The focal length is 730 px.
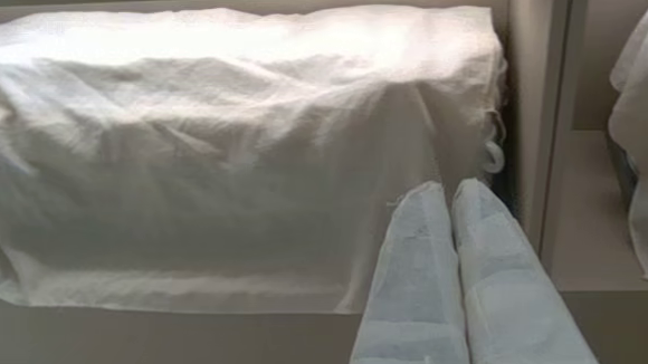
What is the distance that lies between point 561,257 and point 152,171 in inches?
20.84

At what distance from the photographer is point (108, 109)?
0.953 metres

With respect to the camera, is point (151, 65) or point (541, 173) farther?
point (151, 65)

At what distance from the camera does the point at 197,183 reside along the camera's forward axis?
0.929m

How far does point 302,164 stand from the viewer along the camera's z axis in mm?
894

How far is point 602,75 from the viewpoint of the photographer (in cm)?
105.4

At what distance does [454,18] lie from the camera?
3.160ft

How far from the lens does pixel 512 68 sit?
3.060ft

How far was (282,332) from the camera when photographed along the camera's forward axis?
0.971 m

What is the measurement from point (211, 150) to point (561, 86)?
1.409ft

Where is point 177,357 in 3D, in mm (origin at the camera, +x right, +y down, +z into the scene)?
(-204, 249, 1029)

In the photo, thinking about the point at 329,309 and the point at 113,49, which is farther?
the point at 113,49

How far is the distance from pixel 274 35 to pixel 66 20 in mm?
302

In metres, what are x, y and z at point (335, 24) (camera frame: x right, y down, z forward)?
(0.020, -0.207, 0.985)

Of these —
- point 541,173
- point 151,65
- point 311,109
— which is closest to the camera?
point 541,173

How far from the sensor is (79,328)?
3.297 feet

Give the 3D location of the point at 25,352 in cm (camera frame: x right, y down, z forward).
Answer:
(-42.1, 24.4, 105.5)

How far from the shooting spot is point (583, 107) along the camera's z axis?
1.096 metres

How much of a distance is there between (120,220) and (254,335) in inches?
9.06

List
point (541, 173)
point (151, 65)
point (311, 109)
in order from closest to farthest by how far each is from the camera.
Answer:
point (541, 173) < point (311, 109) < point (151, 65)

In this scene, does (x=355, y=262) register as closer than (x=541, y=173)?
No

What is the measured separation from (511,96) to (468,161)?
0.385 ft

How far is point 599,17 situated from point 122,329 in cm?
78.7
